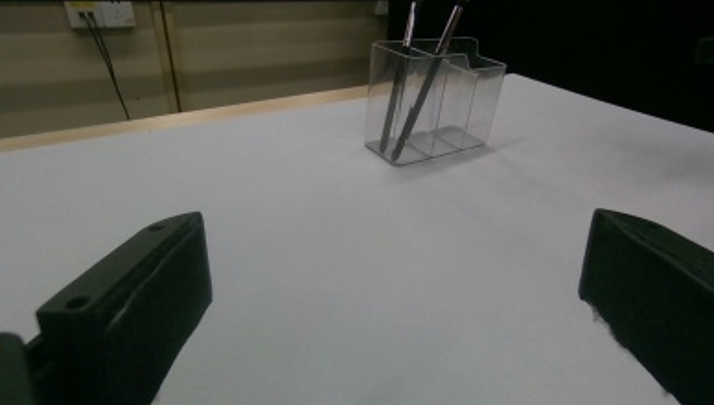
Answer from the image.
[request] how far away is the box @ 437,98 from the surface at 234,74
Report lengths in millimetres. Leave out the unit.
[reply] 1375
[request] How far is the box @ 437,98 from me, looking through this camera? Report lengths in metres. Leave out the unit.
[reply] 0.354
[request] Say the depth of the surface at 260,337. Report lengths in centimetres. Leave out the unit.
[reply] 20.5
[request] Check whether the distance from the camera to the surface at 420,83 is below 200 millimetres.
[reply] no
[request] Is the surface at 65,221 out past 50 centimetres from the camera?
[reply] no
